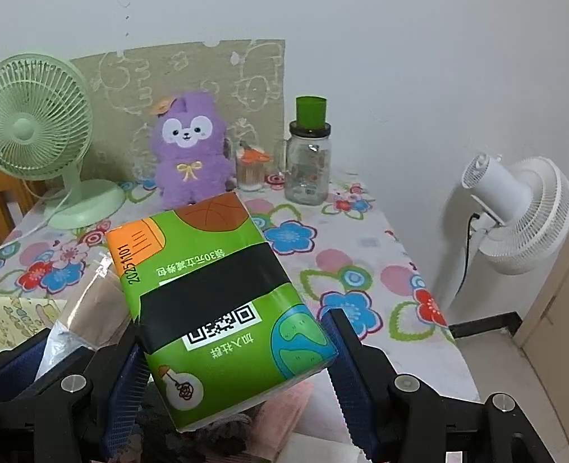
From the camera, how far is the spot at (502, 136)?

76.2 cm.

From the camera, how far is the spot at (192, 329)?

9.4 cm.

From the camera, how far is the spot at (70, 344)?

11.1 cm.

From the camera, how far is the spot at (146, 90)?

61.0 cm.

